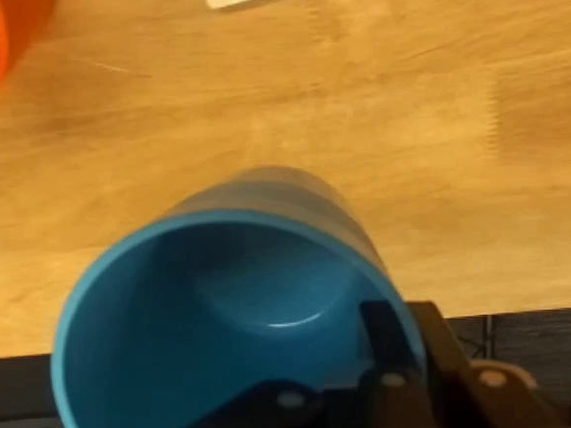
In this image, the blue cup at x=208, y=328 is behind the surface at x=468, y=375 by roughly 3.3 inches.
The surface at x=172, y=345 is at a depth of 7.6 inches.
Seen from the camera, the surface at x=295, y=151 lies at a depth of 15.0 inches.
The surface at x=509, y=119 sits 14.3 inches from the camera.
The surface at x=21, y=235 is at a depth of 16.4 inches.
Along the camera's viewing axis, the surface at x=546, y=304 is 16.2 inches out.
Along the camera's viewing axis, the surface at x=194, y=72 is 14.5 inches out.
The real-world distance between the blue cup at x=208, y=328 and the surface at x=546, y=304 is approximately 10.4 inches.
